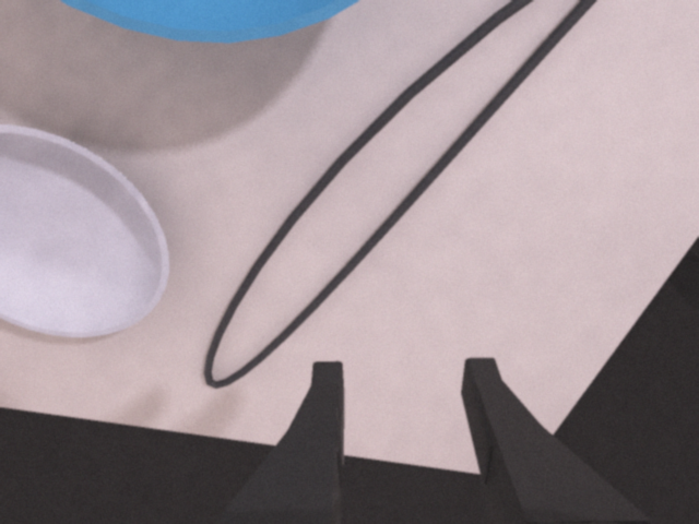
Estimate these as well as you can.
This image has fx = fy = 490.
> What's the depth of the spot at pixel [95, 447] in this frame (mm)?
1572 mm
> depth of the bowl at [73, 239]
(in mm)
227 mm
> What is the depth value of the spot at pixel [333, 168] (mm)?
209 mm
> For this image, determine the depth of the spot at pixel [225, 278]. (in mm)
245 mm
